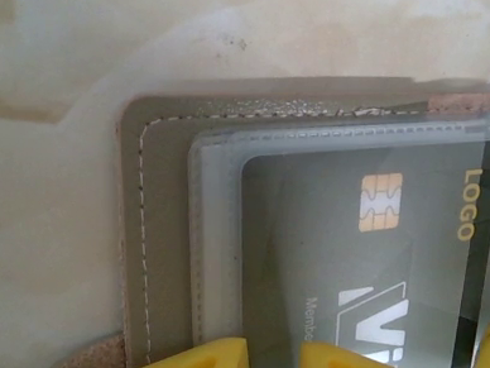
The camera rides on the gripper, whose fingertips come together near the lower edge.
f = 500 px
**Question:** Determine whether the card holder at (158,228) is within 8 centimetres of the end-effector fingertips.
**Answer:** Yes.

